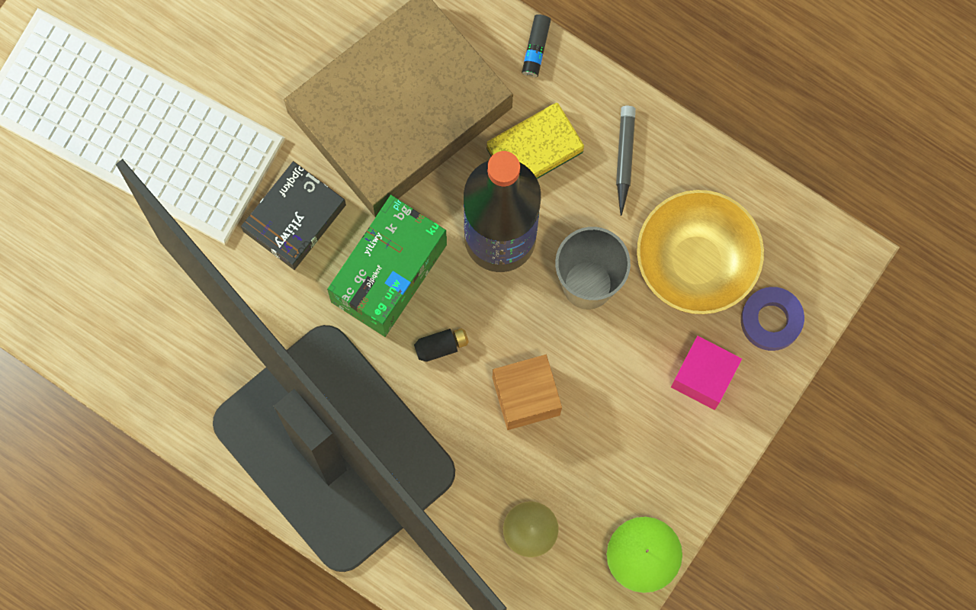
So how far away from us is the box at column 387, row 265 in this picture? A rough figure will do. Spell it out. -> Two hundred fifty-three centimetres
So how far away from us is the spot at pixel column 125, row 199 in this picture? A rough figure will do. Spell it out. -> Two hundred sixty-one centimetres
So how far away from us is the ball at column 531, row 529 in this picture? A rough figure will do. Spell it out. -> Two hundred forty-nine centimetres
